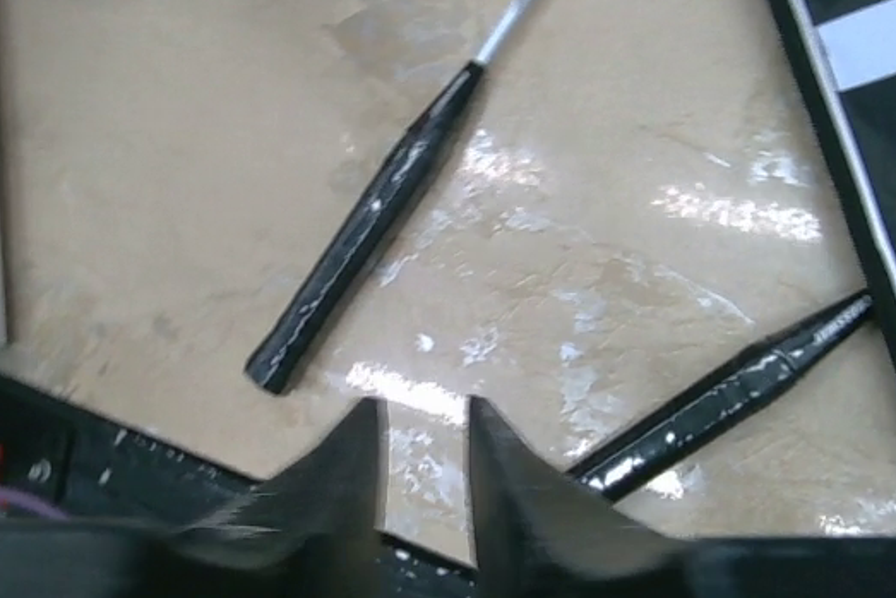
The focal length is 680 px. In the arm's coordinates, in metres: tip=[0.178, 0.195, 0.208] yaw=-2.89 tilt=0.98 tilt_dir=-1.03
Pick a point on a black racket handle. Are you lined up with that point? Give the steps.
Black racket handle: at (398, 187)
Spot straight below the gripper: (584, 384)
Error right in the picture ≈ -0.090 m
Error up in the picture ≈ 0.101 m
Picture right, in the arm's axes = (cos(yaw), sin(yaw)) = (cos(-2.89), sin(-2.89)) = (-0.969, -0.249)
Picture up, in the arm's axes = (-sin(yaw), cos(yaw)) = (0.249, -0.969)
Move = error right * picture right + error up * picture up = -0.090 * (-0.969, -0.249) + 0.101 * (0.249, -0.969) = (0.112, -0.075) m
Goal = tip + move = (0.178, 0.195) + (0.112, -0.075) = (0.290, 0.120) m
Length of the move = sqrt(0.112^2 + (-0.075)^2) = 0.135 m
Lined up (within 0.02 m)? 0.135 >= 0.02, so no
